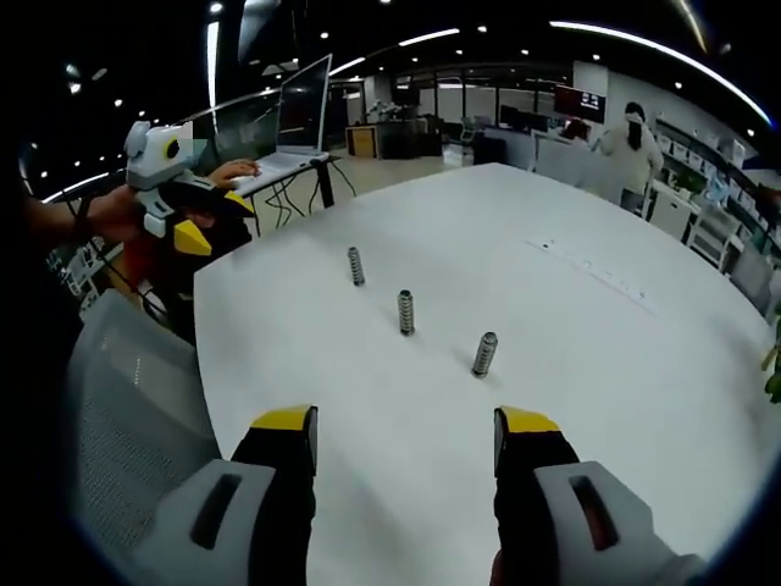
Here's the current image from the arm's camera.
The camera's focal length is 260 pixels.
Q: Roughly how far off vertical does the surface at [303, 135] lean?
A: 12 deg
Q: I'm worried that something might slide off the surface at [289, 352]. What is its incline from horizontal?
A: 0 deg
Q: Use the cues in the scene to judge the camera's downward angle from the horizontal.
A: 40 deg
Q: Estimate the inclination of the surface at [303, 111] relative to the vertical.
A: 12 deg
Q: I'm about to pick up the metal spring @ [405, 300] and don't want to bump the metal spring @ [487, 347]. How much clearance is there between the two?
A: 3.1 inches
